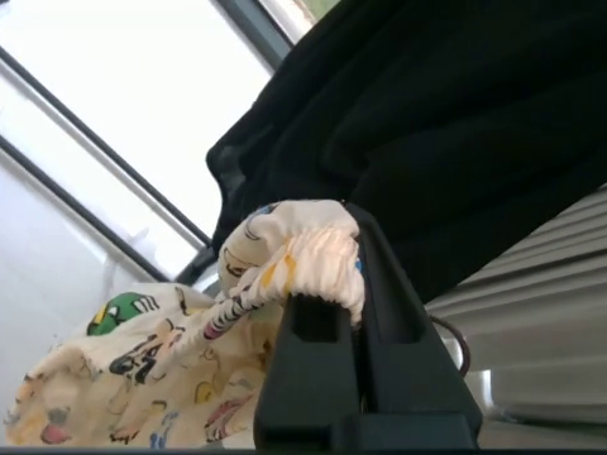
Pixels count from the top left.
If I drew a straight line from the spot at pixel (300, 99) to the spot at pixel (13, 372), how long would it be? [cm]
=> Approx. 72.4cm
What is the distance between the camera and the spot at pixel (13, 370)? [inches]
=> Approx. 29.8in
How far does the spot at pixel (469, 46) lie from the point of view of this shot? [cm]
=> Approx. 46.3cm
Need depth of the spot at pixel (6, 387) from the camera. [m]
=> Approx. 0.743m
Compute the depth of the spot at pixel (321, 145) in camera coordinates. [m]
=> Approx. 0.650m
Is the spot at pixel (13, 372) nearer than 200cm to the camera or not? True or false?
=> True
